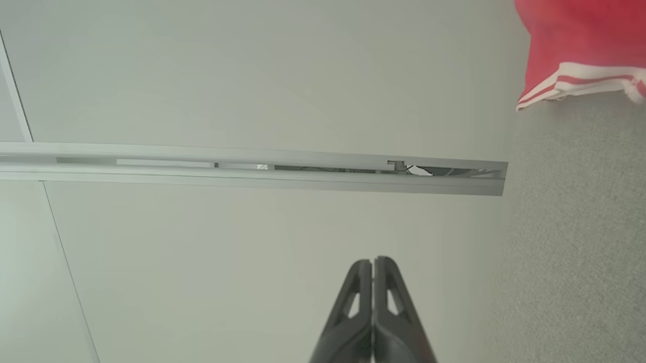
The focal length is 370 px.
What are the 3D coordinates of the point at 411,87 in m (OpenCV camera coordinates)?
(0.166, -0.176, 0.683)

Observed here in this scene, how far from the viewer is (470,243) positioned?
2.431 ft

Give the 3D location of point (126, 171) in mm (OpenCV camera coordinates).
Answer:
(-392, -18, 787)

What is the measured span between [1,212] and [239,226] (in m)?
0.519

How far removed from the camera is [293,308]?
2.785 feet

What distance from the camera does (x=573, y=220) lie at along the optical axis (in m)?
0.239

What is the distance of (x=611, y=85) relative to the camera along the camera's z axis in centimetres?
17.8

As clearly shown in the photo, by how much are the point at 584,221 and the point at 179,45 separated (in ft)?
2.359

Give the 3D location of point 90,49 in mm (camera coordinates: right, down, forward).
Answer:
(-430, -246, 745)

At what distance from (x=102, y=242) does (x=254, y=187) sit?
1.202 ft

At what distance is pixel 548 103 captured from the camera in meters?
0.301

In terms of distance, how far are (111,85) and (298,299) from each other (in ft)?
1.895

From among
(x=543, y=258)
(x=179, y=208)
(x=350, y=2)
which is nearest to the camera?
(x=543, y=258)

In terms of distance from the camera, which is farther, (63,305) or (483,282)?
(63,305)

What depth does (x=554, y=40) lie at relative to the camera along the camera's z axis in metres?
0.215

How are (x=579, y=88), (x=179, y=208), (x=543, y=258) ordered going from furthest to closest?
1. (x=179, y=208)
2. (x=543, y=258)
3. (x=579, y=88)

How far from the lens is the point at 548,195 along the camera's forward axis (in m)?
0.281

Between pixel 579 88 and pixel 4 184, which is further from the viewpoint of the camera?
pixel 4 184

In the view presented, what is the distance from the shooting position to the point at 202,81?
0.738 metres

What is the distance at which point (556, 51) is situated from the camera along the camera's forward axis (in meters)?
0.213

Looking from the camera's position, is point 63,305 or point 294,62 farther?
point 63,305

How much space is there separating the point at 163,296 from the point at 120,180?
11.17 inches

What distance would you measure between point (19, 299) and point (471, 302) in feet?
3.487
